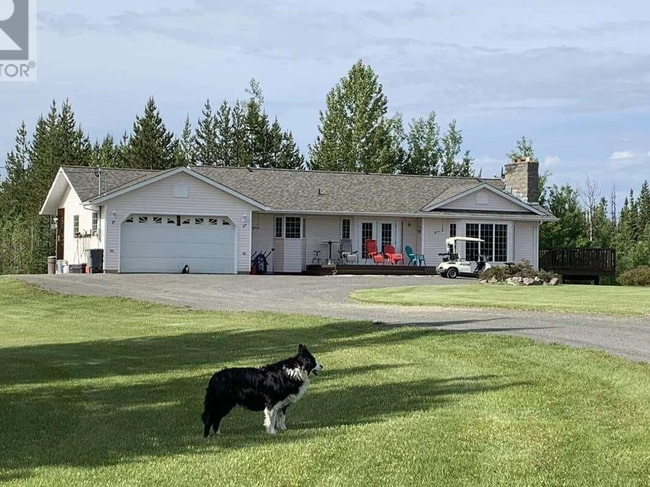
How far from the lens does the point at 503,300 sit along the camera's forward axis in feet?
77.1

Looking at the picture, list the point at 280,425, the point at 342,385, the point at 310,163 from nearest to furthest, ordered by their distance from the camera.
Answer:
the point at 280,425, the point at 342,385, the point at 310,163

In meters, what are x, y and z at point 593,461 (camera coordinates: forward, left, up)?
(7.67, -2.23, -1.81)

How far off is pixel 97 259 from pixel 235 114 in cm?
3234

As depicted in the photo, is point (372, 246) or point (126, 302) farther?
point (372, 246)

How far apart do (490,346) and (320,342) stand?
118 inches

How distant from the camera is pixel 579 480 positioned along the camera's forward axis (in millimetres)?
7067

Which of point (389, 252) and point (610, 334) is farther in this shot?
point (389, 252)

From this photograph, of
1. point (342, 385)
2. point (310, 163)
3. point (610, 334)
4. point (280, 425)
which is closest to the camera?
point (280, 425)

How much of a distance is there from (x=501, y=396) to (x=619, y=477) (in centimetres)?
333

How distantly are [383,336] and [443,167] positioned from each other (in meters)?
57.1

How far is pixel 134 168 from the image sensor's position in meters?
61.5

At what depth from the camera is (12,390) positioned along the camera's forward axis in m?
11.7

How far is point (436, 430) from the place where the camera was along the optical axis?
8771 mm

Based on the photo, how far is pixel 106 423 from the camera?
9445 millimetres

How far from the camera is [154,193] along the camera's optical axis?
35.5m

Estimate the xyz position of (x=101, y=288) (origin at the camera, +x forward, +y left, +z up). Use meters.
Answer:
(28.23, 6.84, -1.37)

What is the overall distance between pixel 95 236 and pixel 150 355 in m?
22.5

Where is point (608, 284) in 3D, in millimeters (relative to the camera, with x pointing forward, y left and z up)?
(50017, -15309, -2210)

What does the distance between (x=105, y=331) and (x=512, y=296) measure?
11.3 metres

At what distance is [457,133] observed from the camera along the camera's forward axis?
7339 cm

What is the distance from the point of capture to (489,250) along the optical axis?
41220 millimetres

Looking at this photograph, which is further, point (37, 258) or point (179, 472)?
point (37, 258)
